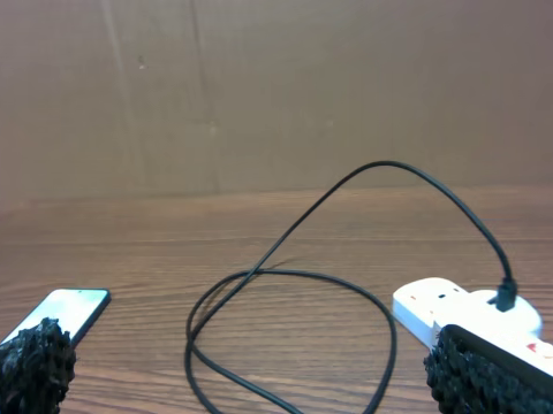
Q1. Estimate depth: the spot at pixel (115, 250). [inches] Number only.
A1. 19.8

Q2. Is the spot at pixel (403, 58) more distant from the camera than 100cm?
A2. No.

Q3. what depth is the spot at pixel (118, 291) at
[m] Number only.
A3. 0.419

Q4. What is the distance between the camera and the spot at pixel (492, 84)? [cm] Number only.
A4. 54.6

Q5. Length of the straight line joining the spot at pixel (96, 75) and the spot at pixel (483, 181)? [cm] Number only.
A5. 64.3

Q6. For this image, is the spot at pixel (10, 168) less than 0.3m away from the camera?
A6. No.

